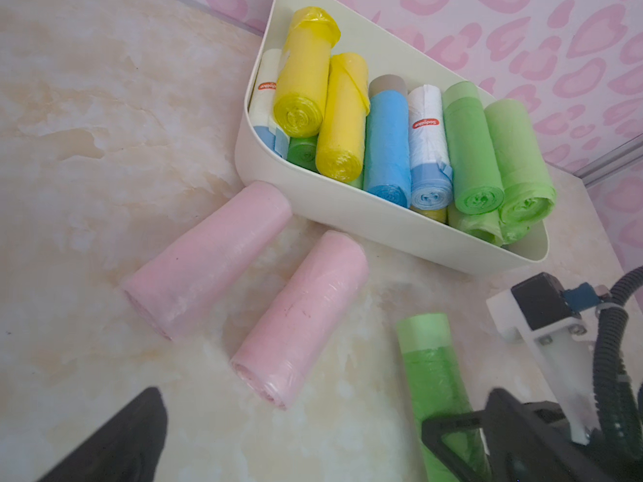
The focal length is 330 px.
Give me the range from the camera to the point at (559, 207).

58.2 cm

What's the camera's distance to the point at (613, 12)?

42.4 cm

Which sits in front relative to the camera, the point at (639, 166) or the point at (311, 299)?

the point at (311, 299)

Estimate how far from the lens the point at (573, 139) is.

62.9 cm

what is the distance from camera to the point at (635, 230) minus the distance to the point at (151, 307)

43.2 cm

Give me the direct distance from the point at (151, 307) to the point at (559, 207).

66.0 cm

